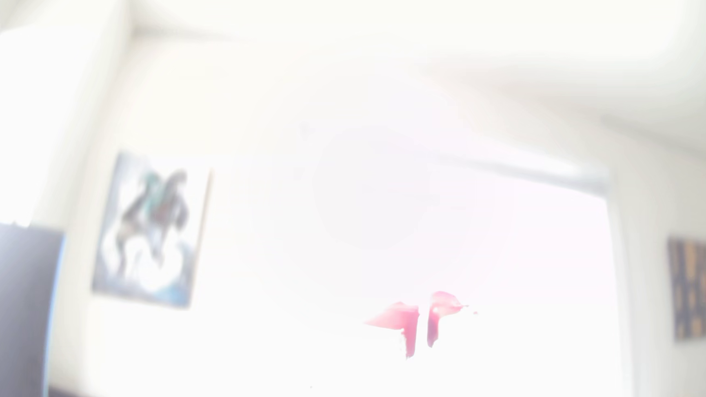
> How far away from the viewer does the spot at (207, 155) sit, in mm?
Roughly 1189 mm from the viewpoint.
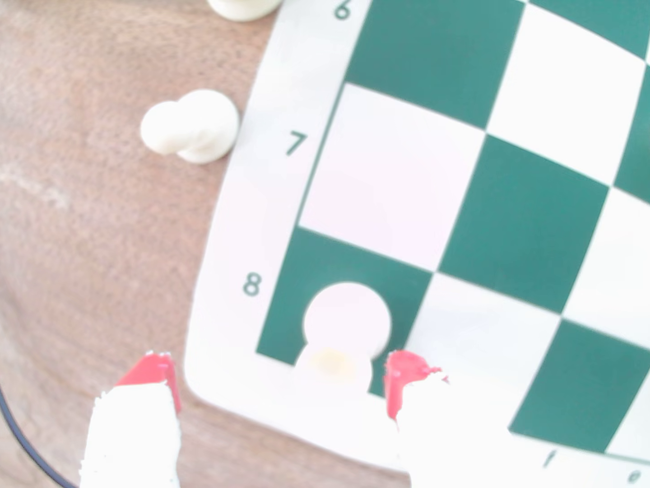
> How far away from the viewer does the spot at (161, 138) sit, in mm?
Roughly 108 mm from the viewpoint.
